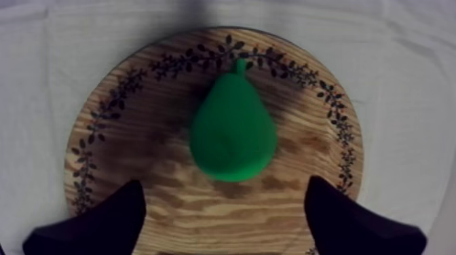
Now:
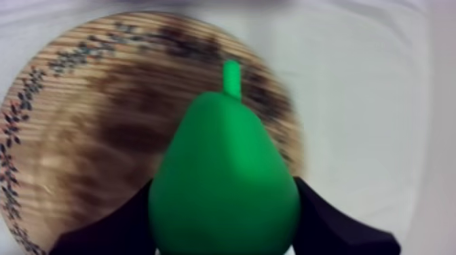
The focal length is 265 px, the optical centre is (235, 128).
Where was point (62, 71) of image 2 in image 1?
[164, 74]
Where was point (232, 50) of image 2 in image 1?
[322, 78]
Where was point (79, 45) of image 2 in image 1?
[186, 51]
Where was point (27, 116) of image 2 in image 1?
[118, 115]
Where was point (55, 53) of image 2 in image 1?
[161, 55]
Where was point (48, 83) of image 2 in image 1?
[147, 84]
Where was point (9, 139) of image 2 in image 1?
[92, 135]
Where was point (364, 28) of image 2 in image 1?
[418, 67]
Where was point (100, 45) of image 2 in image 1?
[209, 55]
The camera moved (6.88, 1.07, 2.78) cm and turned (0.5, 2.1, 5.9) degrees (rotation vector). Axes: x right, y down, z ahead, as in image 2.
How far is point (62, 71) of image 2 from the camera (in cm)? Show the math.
In image 1: (164, 74)
Lens distortion: too large to triangulate
Estimated depth ≈ 17.2 cm
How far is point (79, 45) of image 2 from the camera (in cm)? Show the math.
In image 1: (186, 51)
Lens distortion: too large to triangulate
Estimated depth ≈ 17.1 cm
